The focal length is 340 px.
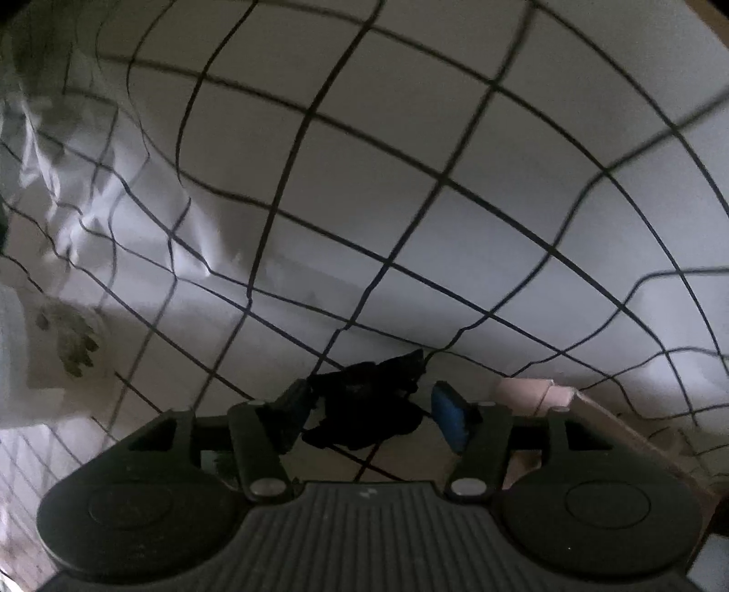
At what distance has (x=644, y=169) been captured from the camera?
69 millimetres

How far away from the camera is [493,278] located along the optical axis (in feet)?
0.371

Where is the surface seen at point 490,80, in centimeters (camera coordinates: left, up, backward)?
(-3.6, 6.6, -8.1)

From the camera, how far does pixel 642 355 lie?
118 mm

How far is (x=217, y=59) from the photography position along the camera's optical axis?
88mm

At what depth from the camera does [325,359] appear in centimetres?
16.2

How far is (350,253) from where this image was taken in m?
0.118

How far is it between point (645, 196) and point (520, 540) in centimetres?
10.0

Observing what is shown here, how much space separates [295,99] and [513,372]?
0.142m

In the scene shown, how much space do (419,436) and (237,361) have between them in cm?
10.0

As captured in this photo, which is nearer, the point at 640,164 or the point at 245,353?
the point at 640,164

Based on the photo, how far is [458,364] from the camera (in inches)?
5.93

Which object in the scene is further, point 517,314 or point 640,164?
point 517,314

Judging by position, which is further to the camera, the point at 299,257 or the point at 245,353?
the point at 245,353

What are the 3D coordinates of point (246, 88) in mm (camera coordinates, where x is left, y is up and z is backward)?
(41, 71, -91)

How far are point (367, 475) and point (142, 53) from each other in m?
0.226

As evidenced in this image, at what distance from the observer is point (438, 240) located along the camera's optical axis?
0.109 m

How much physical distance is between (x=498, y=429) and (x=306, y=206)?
9.0cm

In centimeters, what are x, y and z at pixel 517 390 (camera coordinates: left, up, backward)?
(-7.0, -4.1, -14.7)

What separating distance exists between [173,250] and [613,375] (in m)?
0.218

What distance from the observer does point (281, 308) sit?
0.486 feet

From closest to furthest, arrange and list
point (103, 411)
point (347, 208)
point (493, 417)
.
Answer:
point (493, 417), point (347, 208), point (103, 411)

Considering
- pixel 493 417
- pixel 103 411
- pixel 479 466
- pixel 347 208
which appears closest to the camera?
pixel 479 466
